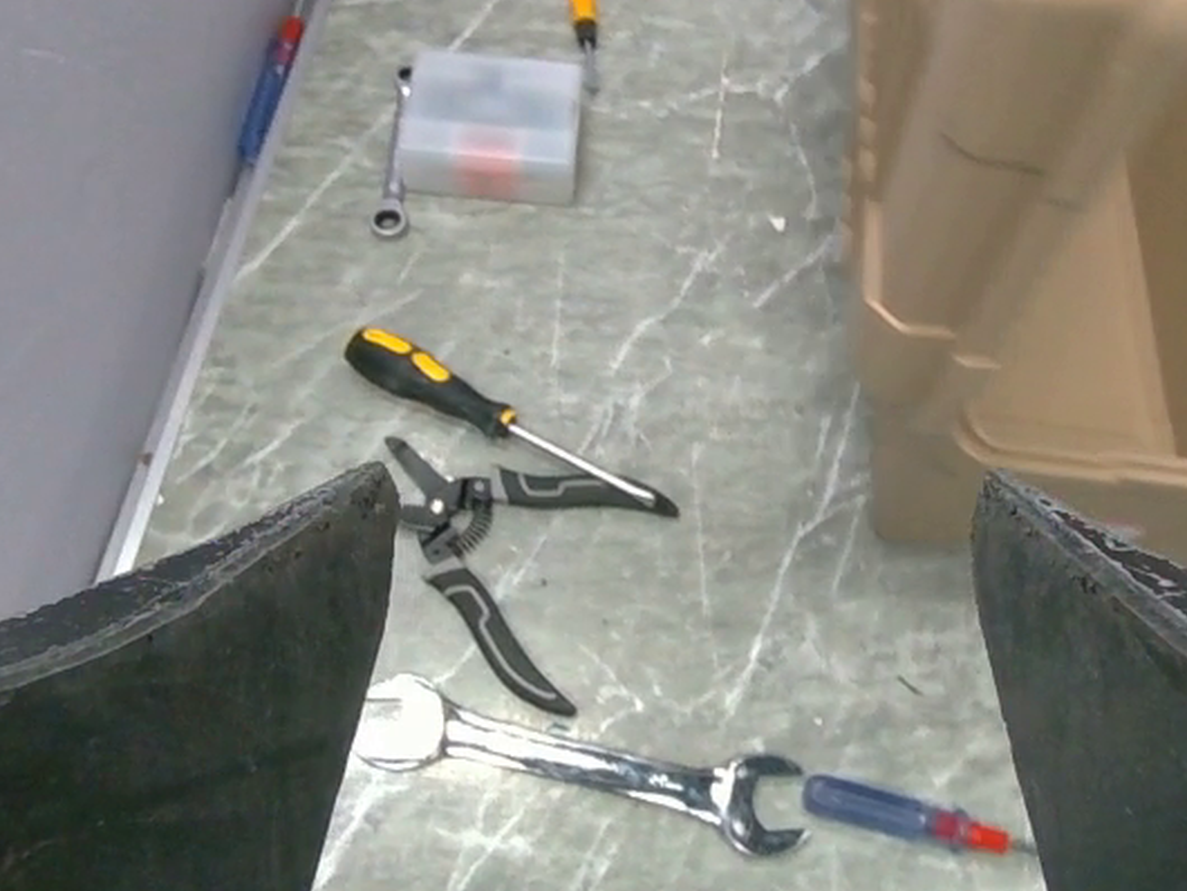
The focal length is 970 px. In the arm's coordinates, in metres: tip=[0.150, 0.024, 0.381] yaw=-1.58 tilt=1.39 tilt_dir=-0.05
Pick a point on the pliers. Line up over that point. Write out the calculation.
Pliers: pixel (491, 632)
Where the gripper would land: (561, 759)
Gap right in the image ~ -0.041 m
Gap up in the image ~ 0.059 m
Image right, in the arm's axes = (cos(yaw), sin(yaw)) = (cos(-1.58), sin(-1.58)) = (-0.009, -1.000)
Image up, in the arm's axes = (-sin(yaw), cos(yaw)) = (1.000, -0.009)
Move = gap right * image right + gap up * image up = -0.041 * (-0.009, -1.000) + 0.059 * (1.000, -0.009) = (0.059, 0.040) m
Goal = tip + move = (0.150, 0.024) + (0.059, 0.040) = (0.209, 0.064) m
Length of the move = sqrt(0.059**2 + 0.040**2) = 0.071 m
Lined up already (within 0.02 m)? 0.071 >= 0.02, so no
